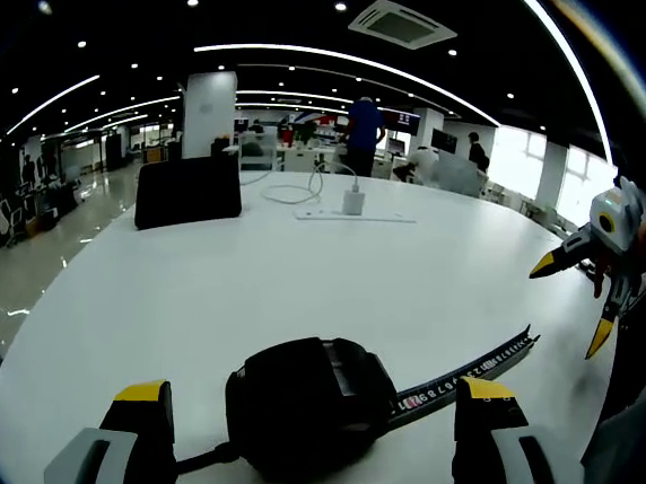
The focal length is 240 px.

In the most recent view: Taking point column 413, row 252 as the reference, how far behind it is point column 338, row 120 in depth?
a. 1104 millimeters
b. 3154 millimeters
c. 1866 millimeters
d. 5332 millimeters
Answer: d
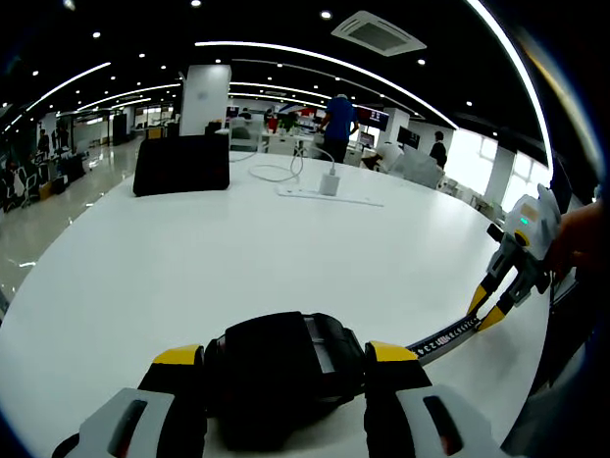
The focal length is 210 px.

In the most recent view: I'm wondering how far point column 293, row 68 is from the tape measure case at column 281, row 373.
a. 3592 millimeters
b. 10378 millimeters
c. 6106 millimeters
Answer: c
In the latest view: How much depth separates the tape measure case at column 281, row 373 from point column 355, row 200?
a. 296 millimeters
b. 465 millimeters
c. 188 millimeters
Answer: b
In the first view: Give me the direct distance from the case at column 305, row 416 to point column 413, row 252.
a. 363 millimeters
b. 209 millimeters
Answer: a
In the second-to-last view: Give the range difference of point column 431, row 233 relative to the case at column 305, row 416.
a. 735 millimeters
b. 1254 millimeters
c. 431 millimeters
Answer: c
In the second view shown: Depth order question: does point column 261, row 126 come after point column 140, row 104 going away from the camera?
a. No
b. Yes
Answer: a
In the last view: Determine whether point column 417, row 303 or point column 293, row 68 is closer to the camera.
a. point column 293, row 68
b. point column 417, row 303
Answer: b
